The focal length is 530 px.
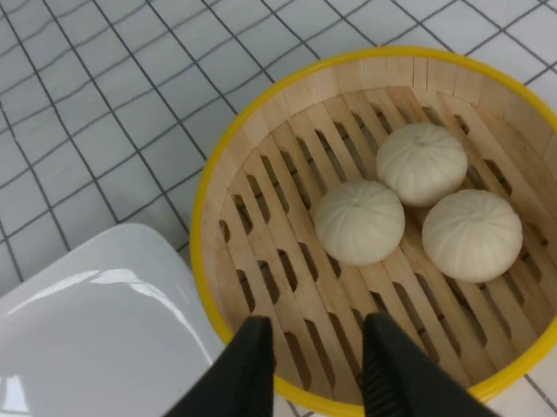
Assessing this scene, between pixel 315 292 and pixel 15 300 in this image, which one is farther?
pixel 15 300

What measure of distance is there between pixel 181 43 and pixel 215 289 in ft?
0.844

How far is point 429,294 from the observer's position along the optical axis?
304mm

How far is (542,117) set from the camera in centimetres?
29.2

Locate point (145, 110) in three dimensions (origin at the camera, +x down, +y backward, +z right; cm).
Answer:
(-8.2, -44.5, -11.1)

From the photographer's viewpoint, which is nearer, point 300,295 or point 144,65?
point 300,295

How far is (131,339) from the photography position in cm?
35.3

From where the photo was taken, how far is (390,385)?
8.9cm

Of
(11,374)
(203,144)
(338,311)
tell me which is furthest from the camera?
(203,144)

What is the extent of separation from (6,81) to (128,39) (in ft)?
0.399

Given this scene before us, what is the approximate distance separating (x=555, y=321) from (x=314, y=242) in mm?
142

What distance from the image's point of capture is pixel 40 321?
0.373 meters

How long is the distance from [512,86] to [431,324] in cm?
14.5

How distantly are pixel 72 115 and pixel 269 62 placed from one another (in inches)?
6.94

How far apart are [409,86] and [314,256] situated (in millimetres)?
137

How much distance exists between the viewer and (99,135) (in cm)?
44.4

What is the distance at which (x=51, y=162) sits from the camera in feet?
1.454

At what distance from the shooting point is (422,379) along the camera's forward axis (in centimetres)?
8.5

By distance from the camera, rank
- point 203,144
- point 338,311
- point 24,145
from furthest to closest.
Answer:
point 24,145
point 203,144
point 338,311

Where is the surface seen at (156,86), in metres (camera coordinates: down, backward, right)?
(-0.104, -0.454, -0.103)

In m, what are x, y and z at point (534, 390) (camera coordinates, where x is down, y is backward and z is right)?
(0.101, -0.288, 0.142)

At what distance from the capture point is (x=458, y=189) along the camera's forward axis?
32.1 cm

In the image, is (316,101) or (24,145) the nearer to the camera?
(316,101)
